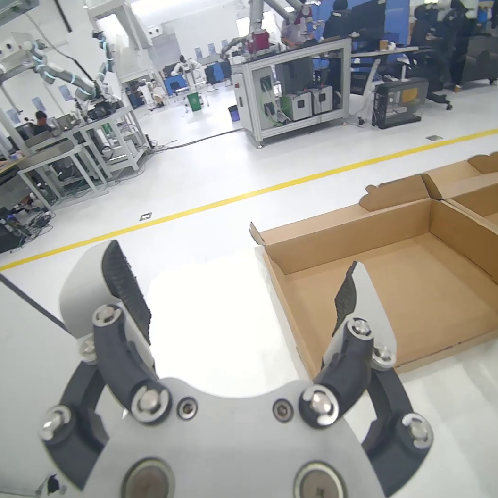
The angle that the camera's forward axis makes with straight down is 49 deg.
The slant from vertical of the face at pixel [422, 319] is 88 deg.
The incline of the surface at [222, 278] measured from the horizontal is 0 deg.
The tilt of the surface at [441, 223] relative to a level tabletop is 86 deg.
